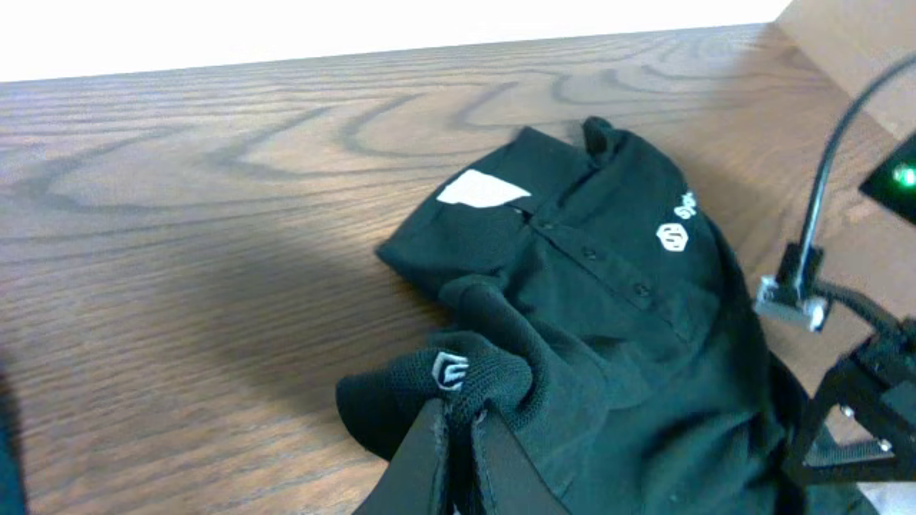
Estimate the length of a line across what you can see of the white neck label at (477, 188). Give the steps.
Actual size ≈ 6.7 cm
Edge pixels: (449, 184), (528, 196)
Size in the image = √((528 − 449)² + (196 − 184)²) = 80 px
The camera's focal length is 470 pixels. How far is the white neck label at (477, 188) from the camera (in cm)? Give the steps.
Distance = focal length × actual size ÷ size in the image = 470 × 6.7 ÷ 80 = 39.4 cm
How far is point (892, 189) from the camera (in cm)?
24.8
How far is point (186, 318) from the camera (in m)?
0.276
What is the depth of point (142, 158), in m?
0.321
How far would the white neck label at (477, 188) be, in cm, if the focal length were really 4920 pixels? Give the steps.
Distance = focal length × actual size ÷ size in the image = 4920 × 6.7 ÷ 80 = 412.1 cm
